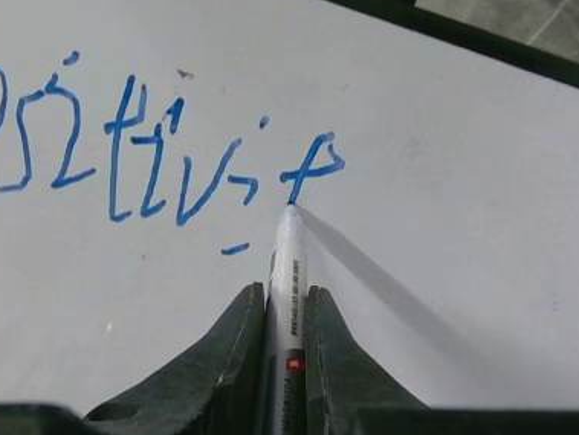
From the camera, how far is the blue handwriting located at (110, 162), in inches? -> 8.3 in
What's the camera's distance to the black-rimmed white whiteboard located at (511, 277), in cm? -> 18.0 cm
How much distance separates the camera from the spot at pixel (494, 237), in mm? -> 177 mm
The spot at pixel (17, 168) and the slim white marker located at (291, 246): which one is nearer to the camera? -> The slim white marker located at (291, 246)
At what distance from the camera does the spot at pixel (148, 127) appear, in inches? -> 7.9 in
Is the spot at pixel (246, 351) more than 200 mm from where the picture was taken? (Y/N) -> N
